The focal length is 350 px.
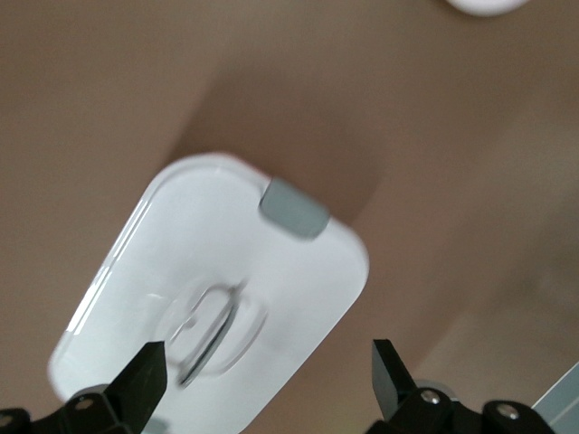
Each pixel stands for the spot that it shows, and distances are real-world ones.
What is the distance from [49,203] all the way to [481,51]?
58.2 centimetres

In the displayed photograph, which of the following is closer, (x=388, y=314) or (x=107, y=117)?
(x=107, y=117)

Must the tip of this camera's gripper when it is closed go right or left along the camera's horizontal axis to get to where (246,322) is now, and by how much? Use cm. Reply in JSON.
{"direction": "left", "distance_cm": 3.7}

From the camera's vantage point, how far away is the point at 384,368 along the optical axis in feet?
0.414

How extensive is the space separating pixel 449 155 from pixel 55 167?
51.7cm

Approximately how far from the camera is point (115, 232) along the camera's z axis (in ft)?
1.541

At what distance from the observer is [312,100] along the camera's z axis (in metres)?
0.436

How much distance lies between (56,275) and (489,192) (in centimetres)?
63.9

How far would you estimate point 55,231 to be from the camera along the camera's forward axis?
0.458m

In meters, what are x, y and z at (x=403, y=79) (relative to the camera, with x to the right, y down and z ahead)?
(0.141, -0.176, 0.439)

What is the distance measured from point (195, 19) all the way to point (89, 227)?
295mm

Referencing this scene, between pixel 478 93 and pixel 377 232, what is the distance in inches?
9.09

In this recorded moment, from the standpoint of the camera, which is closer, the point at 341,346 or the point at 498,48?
the point at 498,48

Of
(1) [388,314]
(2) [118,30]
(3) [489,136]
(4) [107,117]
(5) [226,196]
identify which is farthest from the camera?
(1) [388,314]

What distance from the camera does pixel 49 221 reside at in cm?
45.1

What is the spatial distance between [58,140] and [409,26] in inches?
17.40

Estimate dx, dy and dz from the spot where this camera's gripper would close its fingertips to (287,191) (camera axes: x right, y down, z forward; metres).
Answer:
(0.007, -0.084, 0.142)

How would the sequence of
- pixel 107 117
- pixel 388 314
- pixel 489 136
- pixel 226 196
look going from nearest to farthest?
pixel 226 196 → pixel 107 117 → pixel 489 136 → pixel 388 314

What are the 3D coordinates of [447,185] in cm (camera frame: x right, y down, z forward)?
(22.8, -4.8, 51.0)

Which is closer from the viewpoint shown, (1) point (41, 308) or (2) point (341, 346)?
(1) point (41, 308)

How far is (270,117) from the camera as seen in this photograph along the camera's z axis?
1.435 feet

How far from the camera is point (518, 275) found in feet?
1.970

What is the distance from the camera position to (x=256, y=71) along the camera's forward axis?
0.414 metres

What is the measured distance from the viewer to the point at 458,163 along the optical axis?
1.632ft

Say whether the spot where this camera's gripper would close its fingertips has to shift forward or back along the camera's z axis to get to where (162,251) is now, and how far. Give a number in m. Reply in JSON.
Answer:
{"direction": "forward", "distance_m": 0.159}

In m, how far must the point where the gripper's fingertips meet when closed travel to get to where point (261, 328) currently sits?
0.222

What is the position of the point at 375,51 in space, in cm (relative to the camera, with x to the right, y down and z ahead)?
(10.2, -20.3, 42.2)
